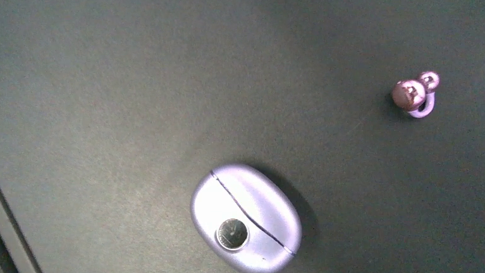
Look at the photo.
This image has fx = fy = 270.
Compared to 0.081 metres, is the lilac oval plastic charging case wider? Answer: no
